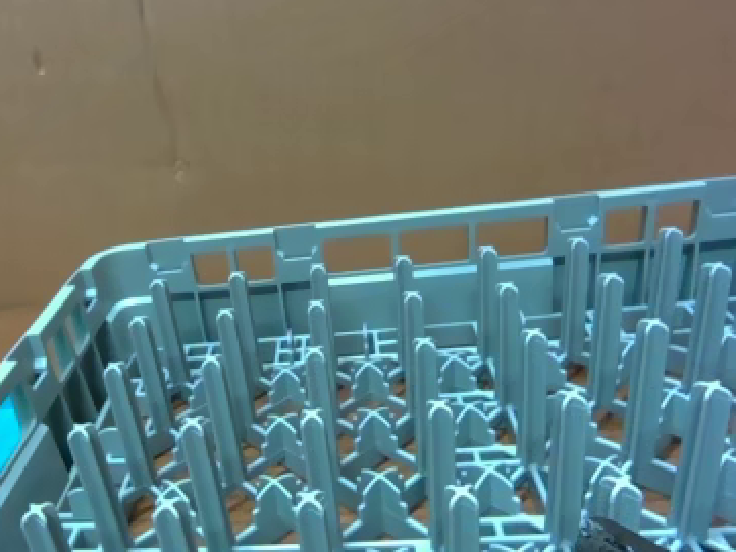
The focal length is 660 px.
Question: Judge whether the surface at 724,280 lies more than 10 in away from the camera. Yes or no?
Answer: Yes

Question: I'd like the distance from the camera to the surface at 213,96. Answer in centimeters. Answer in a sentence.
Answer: The camera sees the surface at 213,96 at a depth of 56.0 cm.

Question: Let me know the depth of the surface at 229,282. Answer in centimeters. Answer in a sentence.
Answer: The surface at 229,282 is at a depth of 45.0 cm.

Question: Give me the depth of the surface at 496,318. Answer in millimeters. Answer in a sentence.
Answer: The surface at 496,318 sits 451 mm from the camera.

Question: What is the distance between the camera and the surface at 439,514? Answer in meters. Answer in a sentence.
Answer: In camera coordinates, the surface at 439,514 has a depth of 0.301 m.

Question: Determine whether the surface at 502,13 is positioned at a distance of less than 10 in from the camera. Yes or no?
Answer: No

